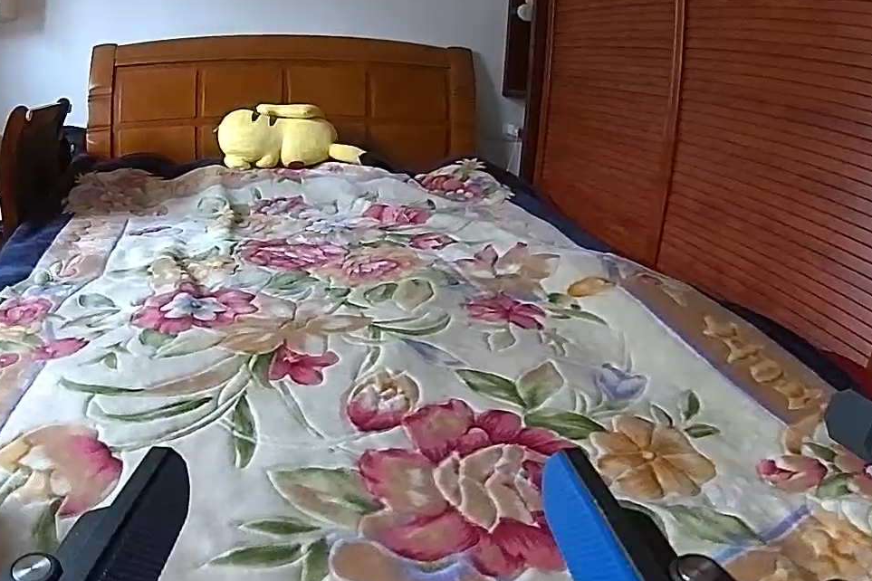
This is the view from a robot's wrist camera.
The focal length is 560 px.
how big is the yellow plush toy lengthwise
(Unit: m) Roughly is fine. 0.4 metres
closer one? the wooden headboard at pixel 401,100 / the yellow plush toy the yellow plush toy
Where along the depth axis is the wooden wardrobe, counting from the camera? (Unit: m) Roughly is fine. 0.9 metres
